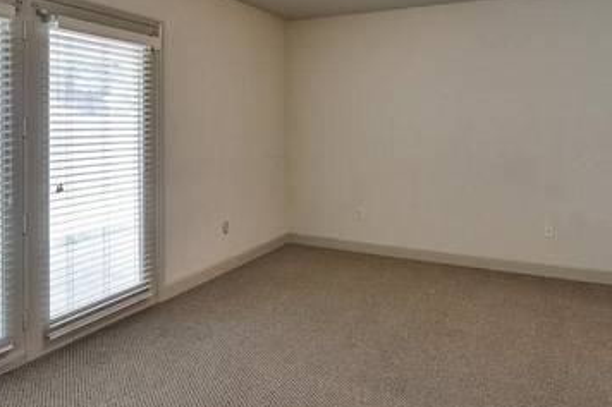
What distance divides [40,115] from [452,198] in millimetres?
3493

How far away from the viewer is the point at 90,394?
2577mm

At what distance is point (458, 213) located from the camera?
4.47 m

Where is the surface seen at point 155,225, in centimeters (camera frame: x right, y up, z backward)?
(-113, -14, -366)

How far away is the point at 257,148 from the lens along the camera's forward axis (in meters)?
4.80

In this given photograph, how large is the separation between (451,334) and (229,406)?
4.89ft

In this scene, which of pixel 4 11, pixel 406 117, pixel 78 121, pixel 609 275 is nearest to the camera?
pixel 4 11

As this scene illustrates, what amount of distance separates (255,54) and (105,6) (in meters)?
1.79

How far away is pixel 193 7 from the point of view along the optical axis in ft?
12.4

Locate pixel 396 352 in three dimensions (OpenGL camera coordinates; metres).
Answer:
(0.55, -0.87, -2.87)

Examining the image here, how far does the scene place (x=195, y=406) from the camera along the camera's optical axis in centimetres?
243

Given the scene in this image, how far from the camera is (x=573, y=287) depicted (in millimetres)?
3844

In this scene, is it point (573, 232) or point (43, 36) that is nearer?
point (43, 36)

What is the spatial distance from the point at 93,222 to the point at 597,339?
11.0 ft

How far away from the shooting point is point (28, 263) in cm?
285

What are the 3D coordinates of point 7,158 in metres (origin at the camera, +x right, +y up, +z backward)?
(-1.64, 0.27, -2.67)

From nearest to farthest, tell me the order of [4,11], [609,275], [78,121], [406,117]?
[4,11] < [78,121] < [609,275] < [406,117]

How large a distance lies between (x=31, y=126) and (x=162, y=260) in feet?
4.68

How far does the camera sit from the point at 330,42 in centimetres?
487

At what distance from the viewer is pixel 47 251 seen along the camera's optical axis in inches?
116

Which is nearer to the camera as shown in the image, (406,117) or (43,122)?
(43,122)

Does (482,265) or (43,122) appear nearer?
(43,122)

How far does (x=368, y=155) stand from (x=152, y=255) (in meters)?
2.37
